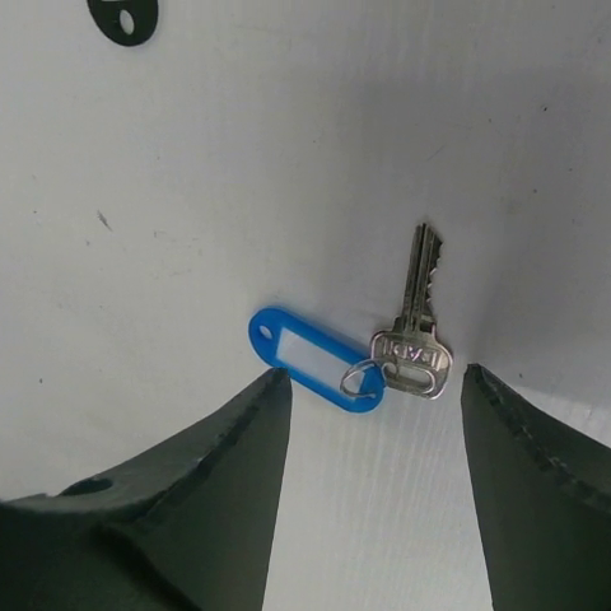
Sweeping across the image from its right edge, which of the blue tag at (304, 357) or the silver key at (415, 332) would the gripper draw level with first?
The silver key
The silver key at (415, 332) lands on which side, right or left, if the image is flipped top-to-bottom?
Right
